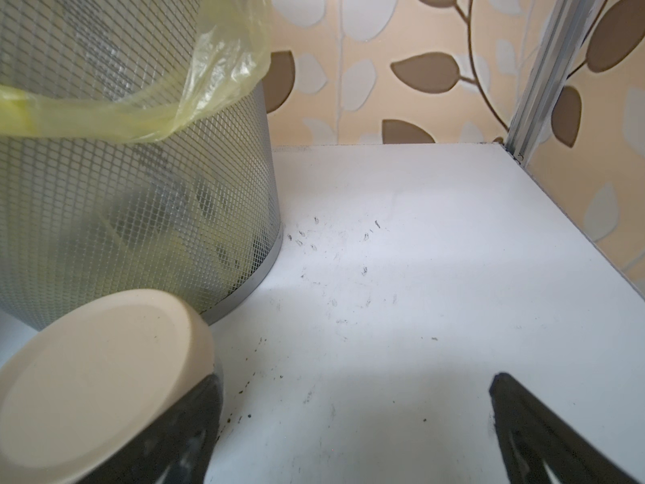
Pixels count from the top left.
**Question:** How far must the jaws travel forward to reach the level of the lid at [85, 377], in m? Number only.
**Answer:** 0.015

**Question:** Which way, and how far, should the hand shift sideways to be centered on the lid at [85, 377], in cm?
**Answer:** 11.6 left

